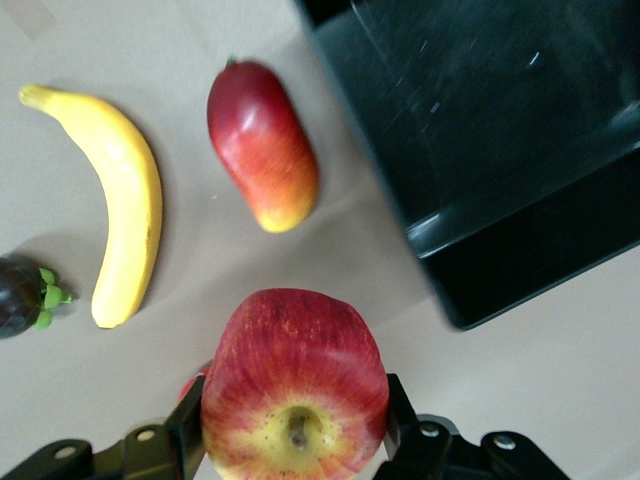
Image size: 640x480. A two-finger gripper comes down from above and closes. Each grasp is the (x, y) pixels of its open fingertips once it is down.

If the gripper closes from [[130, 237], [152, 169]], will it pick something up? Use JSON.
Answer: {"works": false, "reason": "too_narrow"}

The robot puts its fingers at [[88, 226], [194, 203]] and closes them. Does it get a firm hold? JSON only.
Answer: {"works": true}

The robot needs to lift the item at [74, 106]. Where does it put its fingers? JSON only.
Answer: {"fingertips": [[102, 210], [178, 198]]}

